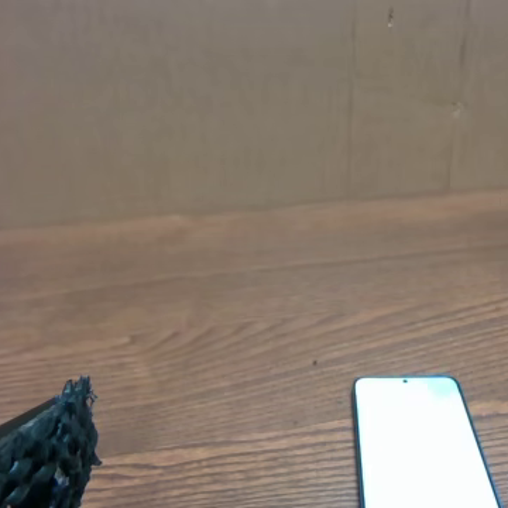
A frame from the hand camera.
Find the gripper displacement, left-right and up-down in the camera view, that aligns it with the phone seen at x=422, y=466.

right by 64 millimeters / down by 160 millimeters

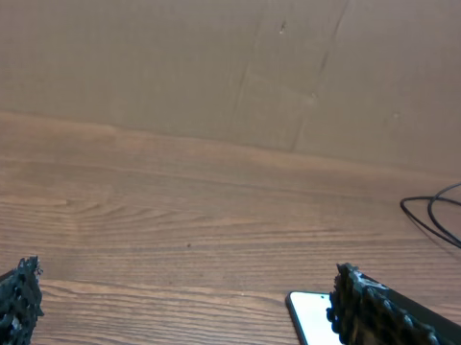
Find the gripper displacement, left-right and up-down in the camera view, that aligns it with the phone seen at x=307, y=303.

right by 118 millimeters / down by 180 millimeters

